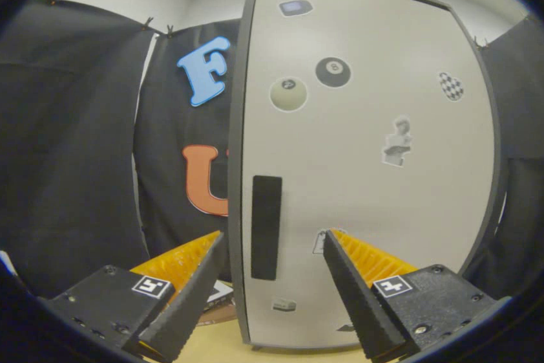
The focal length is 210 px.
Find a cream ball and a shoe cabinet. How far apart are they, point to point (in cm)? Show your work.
Cream ball: pixel (288, 94), depth ≈ 24.1 cm
Shoe cabinet: pixel (369, 175), depth ≈ 22.3 cm
Difference across the image ≈ 14.2 cm
Depth difference = 24.1 - 22.3 = 1.8 cm
Total distance = √(difference across the image² + depth difference²) = √(14.2² + 1.8²) = 14.3 cm
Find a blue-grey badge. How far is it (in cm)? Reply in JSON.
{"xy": [295, 8], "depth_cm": 24.5}
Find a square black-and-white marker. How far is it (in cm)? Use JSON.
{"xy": [151, 286], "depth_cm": 6.2}
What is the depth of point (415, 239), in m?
0.21
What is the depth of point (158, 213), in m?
0.78
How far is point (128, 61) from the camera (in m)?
0.74
